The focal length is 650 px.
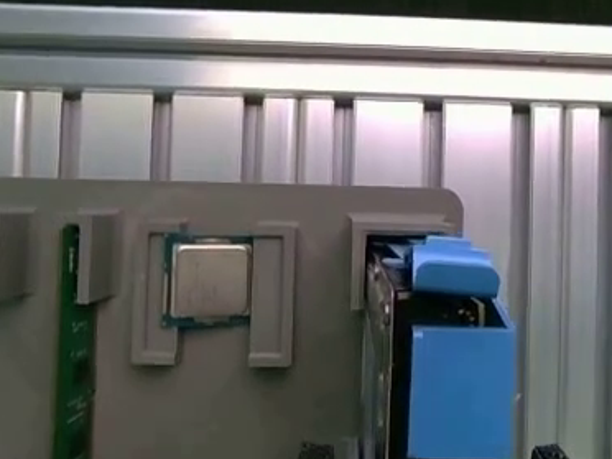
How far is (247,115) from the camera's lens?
0.293 meters

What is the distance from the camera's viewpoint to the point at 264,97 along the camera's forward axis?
11.47 inches

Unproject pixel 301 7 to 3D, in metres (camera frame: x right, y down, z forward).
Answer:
(-0.007, -0.371, 1.075)

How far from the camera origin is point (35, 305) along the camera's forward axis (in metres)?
0.291

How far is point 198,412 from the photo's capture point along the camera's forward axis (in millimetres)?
288

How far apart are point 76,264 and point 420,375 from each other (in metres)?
0.180

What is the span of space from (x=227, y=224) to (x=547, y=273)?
14.1 centimetres

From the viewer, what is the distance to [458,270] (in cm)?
12.4

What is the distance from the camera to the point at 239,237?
0.921 feet

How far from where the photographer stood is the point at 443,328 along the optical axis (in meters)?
0.128

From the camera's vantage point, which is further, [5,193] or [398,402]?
[5,193]

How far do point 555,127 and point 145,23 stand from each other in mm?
188

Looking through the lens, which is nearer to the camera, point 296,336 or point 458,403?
point 458,403

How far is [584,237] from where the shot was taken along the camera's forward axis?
10.98 inches

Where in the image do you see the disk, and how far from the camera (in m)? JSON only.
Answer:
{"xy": [458, 387], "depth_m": 0.128}

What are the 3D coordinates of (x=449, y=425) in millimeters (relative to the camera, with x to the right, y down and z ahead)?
(28, 39, 128)

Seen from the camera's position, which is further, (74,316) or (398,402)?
(74,316)

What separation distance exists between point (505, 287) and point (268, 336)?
10.4cm
